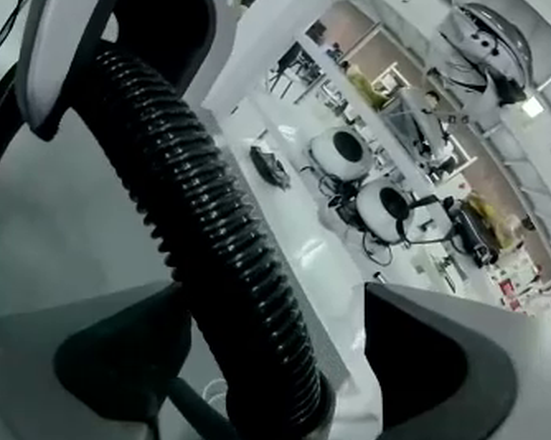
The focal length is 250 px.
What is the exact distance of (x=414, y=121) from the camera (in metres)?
1.05

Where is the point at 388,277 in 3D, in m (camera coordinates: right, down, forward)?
(0.512, 0.279, 1.115)

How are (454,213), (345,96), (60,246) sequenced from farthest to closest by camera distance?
(345,96), (454,213), (60,246)

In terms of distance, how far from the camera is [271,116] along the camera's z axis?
1278mm

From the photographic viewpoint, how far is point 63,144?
0.71 m

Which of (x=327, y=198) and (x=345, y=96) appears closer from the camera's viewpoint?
(x=345, y=96)

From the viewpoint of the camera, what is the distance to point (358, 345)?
61.39 inches

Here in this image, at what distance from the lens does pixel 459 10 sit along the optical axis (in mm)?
630

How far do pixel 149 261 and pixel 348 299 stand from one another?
4.563ft

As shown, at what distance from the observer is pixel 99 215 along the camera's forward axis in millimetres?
735

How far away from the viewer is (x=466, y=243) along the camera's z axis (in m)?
0.81

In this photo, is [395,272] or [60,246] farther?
[395,272]

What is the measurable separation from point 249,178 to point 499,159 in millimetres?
1529

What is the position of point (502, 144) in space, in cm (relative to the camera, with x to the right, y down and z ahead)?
(118.2, -32.5, 98.7)

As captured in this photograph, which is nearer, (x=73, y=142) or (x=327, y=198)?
(x=73, y=142)

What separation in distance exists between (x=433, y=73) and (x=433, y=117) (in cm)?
37.3

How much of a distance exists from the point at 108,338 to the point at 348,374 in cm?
142.2

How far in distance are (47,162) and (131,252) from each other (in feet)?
1.38

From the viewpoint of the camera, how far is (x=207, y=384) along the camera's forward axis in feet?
2.44

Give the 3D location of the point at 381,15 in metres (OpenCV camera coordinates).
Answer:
(0.648, -1.169, 1.082)

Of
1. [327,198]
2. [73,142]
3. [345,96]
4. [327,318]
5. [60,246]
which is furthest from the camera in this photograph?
[327,318]

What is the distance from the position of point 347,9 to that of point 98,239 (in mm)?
7438

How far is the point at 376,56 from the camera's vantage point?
16.181ft
